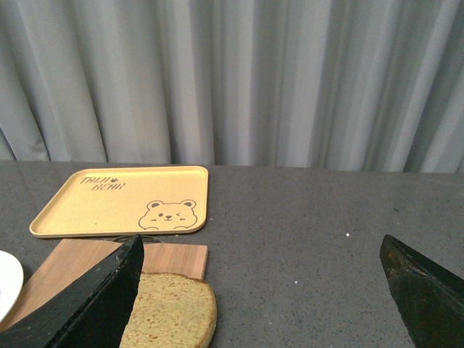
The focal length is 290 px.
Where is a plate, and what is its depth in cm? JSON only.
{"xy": [11, 275], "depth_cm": 39.5}
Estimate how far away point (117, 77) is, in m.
0.619
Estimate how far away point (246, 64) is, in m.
0.618
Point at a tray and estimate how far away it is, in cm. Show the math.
Pixel: (152, 199)
Edge pixels: (47, 204), (206, 199)
Span in the image = sqrt((206 - 47)^2 + (204 - 199)^2) = 159 px
Actual span: about 31.7 cm
Depth = focal length * actual span / span in the image = 290 * 31.7 / 159 = 57.8 cm
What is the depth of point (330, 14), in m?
0.547
